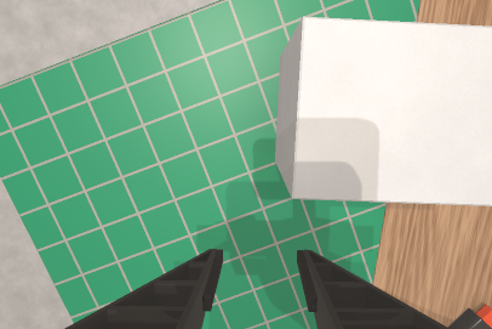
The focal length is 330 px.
**Question:** How far in front of the tool tip does the plug seen at (482,328) sit along the approach axis, ignoring sideways offset?
**Answer:** 9.5 cm ahead.

**Question:** right shift needed to reach the plug seen at (482,328)? (yes/no)
**Answer:** Yes

**Question:** To aim at the box seen at (408,111), where should the TCP go, across and up or down?
**Answer:** Move 5.8 cm right and 5.6 cm up.

**Question:** Follow the gripper's pointing line: does it get within 2 cm of the spot at pixel (229,220)? (yes/no)
**Answer:** No

**Question:** How much must you move, and which ways, to put your fingers on the spot at pixel (124,44)?
**Answer:** Move the gripper 9.1 cm left, 9.9 cm up and 10.3 cm forward.

